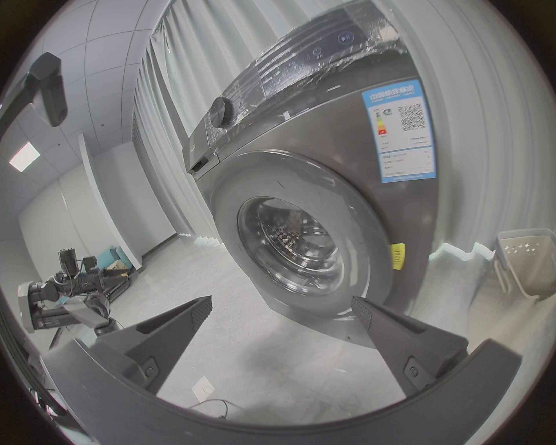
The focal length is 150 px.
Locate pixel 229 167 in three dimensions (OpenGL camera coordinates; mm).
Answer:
(-107, 119, -306)

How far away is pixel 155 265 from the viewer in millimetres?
2156

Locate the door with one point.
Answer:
[295,242]

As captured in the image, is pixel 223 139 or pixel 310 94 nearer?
pixel 310 94

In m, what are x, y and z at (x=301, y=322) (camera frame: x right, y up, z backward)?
(0.101, -0.447, -0.588)

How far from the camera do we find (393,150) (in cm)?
13.5

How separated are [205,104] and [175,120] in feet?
1.509

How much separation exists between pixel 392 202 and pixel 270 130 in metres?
0.204

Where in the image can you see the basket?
[521, 266]

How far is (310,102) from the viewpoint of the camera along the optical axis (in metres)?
0.157

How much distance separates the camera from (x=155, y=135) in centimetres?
135.4

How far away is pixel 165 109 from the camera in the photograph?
1.004 m

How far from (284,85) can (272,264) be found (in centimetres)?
46.4

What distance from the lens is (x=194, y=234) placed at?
2.312m

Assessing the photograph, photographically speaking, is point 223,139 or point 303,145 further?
point 223,139

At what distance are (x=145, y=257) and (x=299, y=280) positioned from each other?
12.977 feet

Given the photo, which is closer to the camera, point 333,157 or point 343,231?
point 333,157

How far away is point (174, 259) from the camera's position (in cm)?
210.2

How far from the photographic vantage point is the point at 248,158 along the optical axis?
10.34 inches
